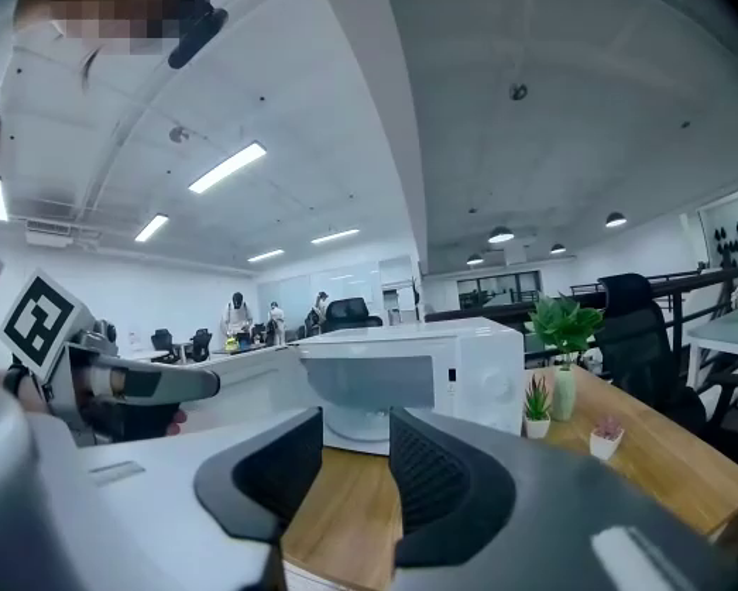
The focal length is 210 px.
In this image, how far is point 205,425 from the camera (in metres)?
0.237

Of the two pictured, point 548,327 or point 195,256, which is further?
point 195,256

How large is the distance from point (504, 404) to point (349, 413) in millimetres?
366

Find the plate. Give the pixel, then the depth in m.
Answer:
(354, 425), 0.436 m

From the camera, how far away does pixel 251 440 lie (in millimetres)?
62

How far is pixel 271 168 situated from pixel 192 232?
8.624ft

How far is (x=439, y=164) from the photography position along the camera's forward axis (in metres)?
2.717

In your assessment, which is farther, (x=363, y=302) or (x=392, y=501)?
(x=363, y=302)

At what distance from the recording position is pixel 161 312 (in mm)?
3385

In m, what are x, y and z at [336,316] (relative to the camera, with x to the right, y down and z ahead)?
(-0.254, 0.165, 1.646)

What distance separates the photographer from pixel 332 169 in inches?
118.47

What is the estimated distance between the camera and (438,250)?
4939 mm

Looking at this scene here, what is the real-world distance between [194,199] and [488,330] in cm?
440.8

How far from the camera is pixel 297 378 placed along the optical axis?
0.426 meters

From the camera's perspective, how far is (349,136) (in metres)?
2.425

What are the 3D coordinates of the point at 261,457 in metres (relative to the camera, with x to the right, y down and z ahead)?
(-0.037, 0.057, 0.058)

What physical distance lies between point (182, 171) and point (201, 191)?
783 millimetres

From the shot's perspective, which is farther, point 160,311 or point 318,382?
point 160,311
